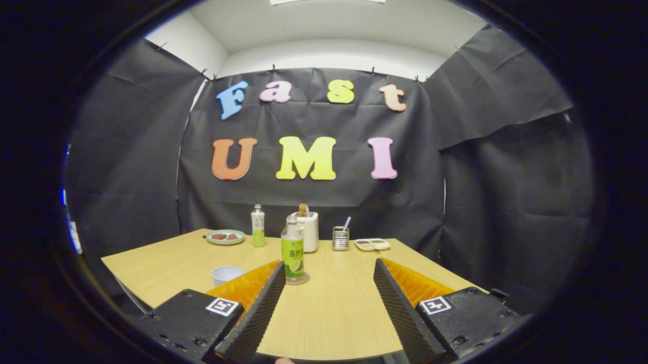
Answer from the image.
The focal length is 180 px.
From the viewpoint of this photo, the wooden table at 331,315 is 25.6 centimeters away.
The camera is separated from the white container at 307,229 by 67.5 centimeters.
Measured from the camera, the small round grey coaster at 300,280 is 41.5 centimeters away.
